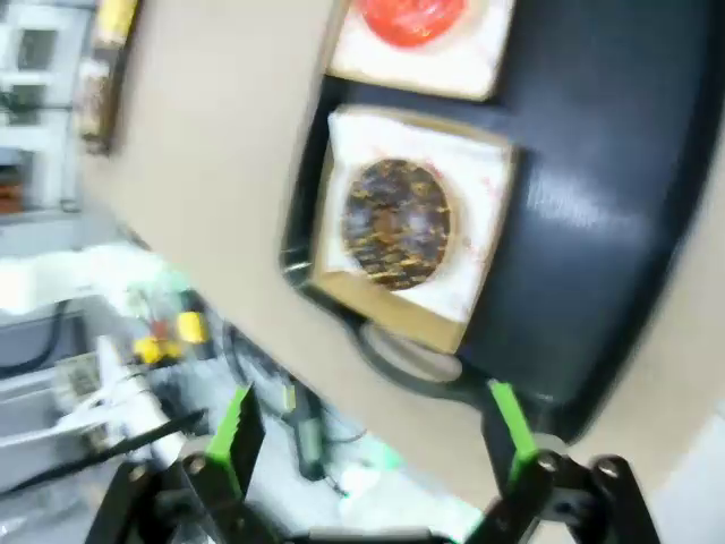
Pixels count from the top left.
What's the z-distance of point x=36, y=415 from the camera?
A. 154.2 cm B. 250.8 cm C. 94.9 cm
B
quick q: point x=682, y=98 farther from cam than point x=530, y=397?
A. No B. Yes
A
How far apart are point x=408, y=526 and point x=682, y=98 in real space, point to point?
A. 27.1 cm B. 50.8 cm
B
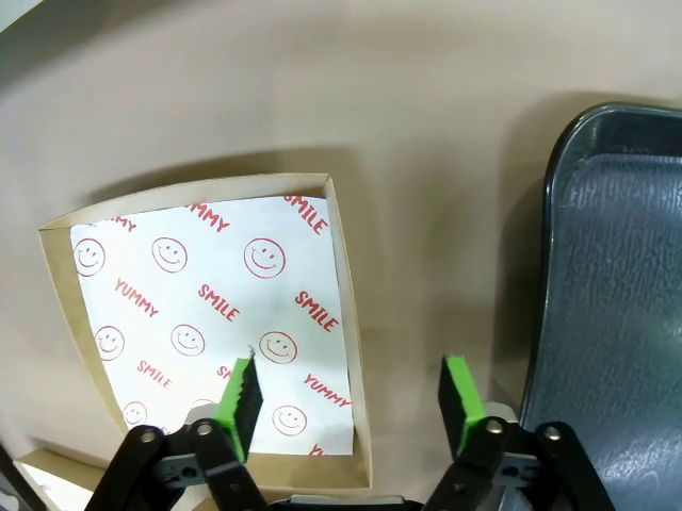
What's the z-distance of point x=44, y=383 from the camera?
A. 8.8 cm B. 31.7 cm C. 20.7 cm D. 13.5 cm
C
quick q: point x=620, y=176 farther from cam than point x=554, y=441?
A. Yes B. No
A
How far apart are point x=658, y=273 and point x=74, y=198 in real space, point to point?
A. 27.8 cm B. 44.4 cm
A
